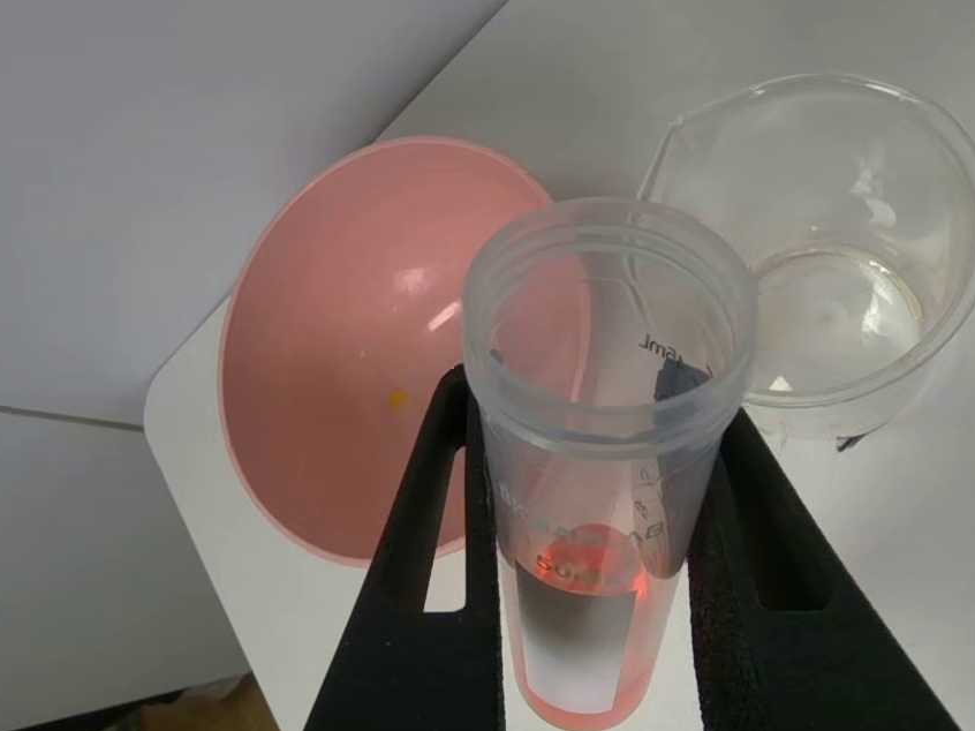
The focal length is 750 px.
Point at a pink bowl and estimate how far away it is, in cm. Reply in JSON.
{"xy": [340, 341], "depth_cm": 31.3}
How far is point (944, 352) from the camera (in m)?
0.250
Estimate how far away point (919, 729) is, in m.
0.064
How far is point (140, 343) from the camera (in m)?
0.378
